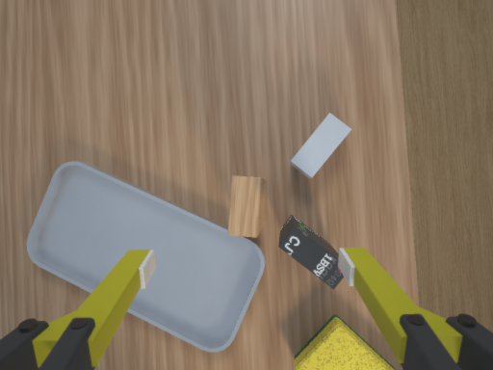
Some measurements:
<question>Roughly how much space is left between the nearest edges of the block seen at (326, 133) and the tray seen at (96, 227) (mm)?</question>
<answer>82 millimeters</answer>
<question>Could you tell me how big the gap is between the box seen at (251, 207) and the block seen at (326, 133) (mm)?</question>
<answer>29 millimeters</answer>
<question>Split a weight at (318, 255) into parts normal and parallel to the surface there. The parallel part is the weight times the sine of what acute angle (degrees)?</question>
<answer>0 deg</answer>
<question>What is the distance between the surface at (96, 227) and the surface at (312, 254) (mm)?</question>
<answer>240 millimeters</answer>
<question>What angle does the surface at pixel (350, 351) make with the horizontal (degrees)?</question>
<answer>0 deg</answer>
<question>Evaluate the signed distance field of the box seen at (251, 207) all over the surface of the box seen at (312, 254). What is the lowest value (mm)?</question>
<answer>17 millimeters</answer>
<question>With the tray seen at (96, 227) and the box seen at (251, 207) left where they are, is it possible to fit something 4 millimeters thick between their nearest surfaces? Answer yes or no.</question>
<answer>yes</answer>
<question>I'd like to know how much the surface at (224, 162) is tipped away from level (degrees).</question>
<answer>0 deg</answer>
